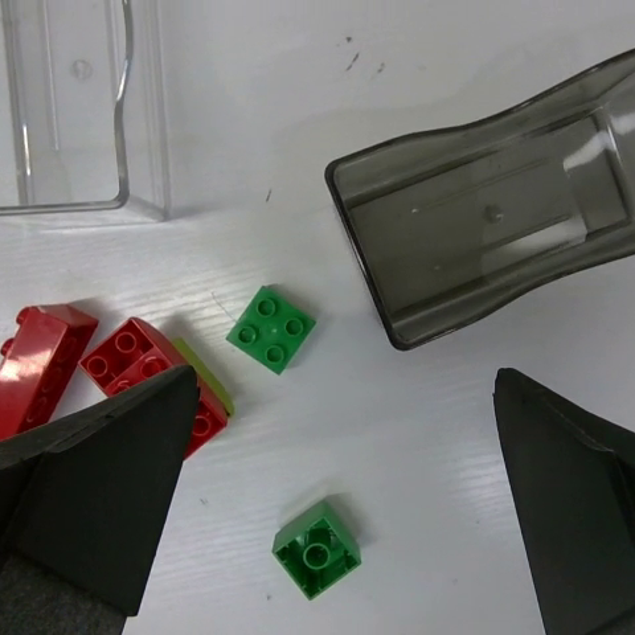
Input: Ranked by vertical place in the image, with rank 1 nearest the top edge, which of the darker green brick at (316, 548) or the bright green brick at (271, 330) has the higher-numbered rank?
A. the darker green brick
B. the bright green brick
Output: A.
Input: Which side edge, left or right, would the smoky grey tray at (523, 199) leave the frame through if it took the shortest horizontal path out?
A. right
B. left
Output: A.
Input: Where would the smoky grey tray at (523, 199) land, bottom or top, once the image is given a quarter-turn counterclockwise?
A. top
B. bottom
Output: A.
